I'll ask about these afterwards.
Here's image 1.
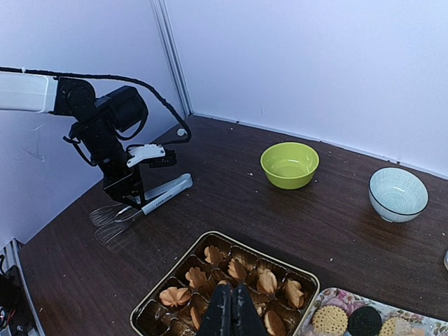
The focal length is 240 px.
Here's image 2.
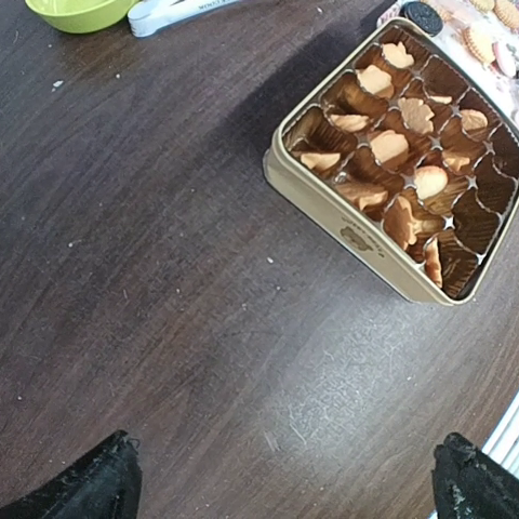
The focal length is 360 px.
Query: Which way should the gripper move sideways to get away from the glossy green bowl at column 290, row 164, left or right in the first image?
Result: Left.
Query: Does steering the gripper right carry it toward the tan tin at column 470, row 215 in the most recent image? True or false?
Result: True.
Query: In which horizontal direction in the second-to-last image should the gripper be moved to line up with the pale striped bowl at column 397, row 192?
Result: Right.
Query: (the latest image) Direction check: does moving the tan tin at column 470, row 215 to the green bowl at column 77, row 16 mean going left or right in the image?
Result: Left.
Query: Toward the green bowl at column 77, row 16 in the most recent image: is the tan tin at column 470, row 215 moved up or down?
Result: Up.
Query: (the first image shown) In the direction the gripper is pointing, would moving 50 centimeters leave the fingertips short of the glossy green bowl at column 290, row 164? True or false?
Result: False.
